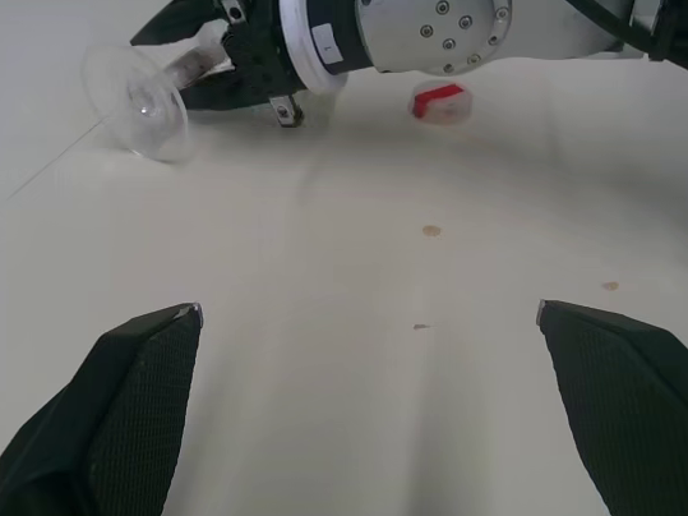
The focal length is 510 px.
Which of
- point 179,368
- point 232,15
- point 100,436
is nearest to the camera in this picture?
point 100,436

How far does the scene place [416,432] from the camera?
17.9 cm

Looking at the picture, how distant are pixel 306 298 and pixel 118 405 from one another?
6.26 inches

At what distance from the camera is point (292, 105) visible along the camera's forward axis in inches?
12.00

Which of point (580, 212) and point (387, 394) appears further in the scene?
point (580, 212)

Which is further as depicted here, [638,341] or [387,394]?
[387,394]

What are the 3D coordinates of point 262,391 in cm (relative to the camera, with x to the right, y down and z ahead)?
(-3.1, 5.1, 18.9)

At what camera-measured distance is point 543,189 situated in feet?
0.937

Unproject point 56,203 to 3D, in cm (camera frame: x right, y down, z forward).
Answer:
(-15.4, -2.9, 26.6)

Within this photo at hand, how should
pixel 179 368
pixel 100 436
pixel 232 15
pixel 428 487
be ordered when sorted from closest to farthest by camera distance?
pixel 100 436
pixel 179 368
pixel 428 487
pixel 232 15

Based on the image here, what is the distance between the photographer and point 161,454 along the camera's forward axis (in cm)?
7.7

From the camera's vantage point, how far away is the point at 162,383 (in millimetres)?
80

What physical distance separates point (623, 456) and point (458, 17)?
0.211 metres

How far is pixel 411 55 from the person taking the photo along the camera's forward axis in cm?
25.2

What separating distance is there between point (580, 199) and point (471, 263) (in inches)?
3.38

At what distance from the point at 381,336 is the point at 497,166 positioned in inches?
5.76

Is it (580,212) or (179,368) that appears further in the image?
(580,212)

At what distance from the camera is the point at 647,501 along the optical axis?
69mm

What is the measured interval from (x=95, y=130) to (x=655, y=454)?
337mm

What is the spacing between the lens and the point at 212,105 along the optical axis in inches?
11.90

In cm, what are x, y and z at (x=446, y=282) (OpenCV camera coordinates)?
(4.7, 1.2, 23.2)

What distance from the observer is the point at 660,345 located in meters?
0.074

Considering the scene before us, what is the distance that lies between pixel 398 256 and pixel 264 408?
99mm
